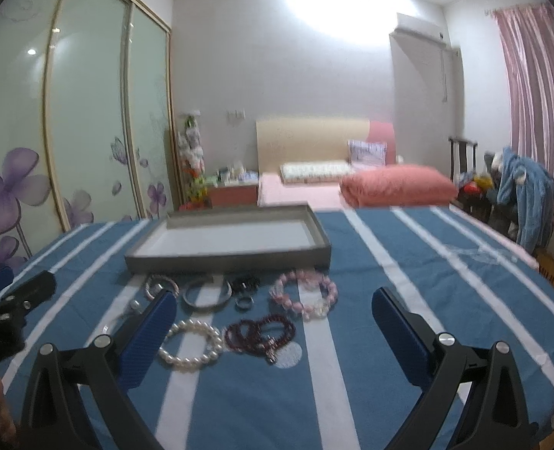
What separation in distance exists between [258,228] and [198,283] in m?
0.193

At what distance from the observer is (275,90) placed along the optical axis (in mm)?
2067

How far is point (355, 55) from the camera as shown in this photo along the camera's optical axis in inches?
75.77

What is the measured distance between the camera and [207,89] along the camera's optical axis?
2.019m

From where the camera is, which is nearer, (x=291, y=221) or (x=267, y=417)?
(x=267, y=417)

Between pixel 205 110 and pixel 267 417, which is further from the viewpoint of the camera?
pixel 205 110

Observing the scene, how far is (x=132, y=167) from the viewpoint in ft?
4.744

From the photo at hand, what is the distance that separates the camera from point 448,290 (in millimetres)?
252

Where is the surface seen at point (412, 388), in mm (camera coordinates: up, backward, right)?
(-143, -143, 118)

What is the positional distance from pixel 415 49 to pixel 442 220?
110.18 inches

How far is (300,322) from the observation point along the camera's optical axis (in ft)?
0.786

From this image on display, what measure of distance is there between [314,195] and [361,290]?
1.428m

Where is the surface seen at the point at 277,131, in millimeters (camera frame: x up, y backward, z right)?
(912, -2167, 10)

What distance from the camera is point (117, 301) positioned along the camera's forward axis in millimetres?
263

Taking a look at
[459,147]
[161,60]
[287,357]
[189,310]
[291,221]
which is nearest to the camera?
[287,357]

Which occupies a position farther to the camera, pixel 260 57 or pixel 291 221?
pixel 260 57

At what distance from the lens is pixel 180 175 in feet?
7.455

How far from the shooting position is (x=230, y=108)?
2.113 meters

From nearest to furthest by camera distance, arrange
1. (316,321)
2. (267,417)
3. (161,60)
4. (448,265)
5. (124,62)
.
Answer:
(267,417), (316,321), (448,265), (124,62), (161,60)

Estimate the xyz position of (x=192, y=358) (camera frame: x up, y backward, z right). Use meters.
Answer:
(-0.131, -0.193, -0.083)

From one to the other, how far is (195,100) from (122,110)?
95.2cm

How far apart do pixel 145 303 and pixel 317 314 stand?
22.1 centimetres

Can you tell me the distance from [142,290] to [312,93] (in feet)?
7.723
